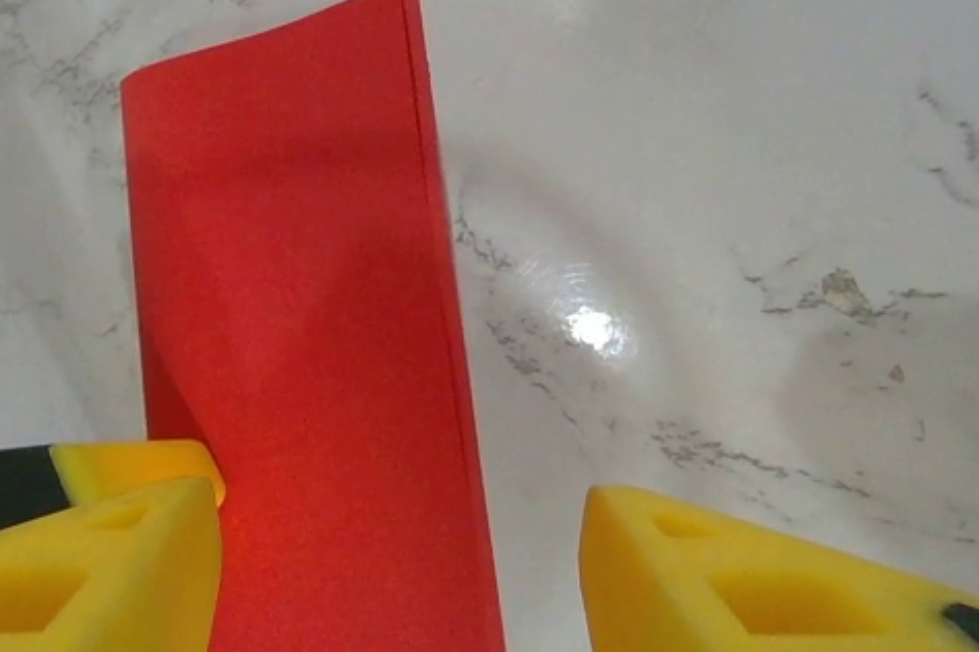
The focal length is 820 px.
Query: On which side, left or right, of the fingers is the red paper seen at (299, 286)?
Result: left
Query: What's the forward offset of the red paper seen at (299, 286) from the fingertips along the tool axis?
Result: Close to 88 mm.
